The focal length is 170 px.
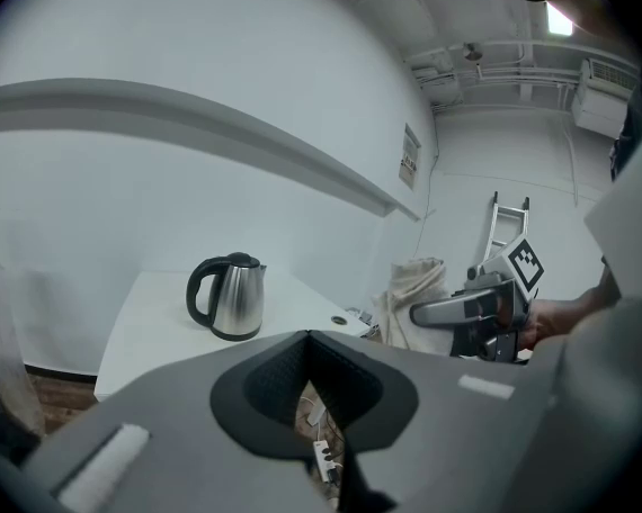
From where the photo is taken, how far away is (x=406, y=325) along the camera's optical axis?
18.1cm

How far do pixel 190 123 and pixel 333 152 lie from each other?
0.654 metres

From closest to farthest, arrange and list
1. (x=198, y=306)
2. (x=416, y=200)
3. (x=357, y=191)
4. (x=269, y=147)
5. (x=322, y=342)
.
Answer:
(x=322, y=342), (x=198, y=306), (x=269, y=147), (x=357, y=191), (x=416, y=200)

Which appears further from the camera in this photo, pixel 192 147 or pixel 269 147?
pixel 269 147

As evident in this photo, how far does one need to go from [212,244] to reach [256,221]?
9.22 inches

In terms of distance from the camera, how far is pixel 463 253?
1.433 metres

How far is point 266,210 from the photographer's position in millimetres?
794

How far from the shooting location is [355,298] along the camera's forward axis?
1562 mm

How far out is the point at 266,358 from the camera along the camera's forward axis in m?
0.070

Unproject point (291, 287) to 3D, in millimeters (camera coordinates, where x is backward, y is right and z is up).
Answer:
(-813, -145, -152)

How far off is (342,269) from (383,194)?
650mm

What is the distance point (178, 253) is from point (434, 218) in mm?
2161

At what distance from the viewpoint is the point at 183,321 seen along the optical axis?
1.230 ft

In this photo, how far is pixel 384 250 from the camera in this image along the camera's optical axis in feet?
5.183

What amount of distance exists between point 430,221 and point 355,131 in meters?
1.365

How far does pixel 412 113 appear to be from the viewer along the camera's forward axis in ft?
3.807

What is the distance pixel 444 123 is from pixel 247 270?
2.581 meters

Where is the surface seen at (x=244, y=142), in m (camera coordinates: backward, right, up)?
(-0.620, -0.330, 0.506)

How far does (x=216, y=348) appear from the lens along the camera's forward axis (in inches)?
13.40

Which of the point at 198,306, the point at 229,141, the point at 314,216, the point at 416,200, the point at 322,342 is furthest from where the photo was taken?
the point at 416,200

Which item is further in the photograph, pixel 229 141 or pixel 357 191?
pixel 357 191

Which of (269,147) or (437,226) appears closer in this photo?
(269,147)

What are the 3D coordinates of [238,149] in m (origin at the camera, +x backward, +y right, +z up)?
(-0.613, -0.355, 0.469)
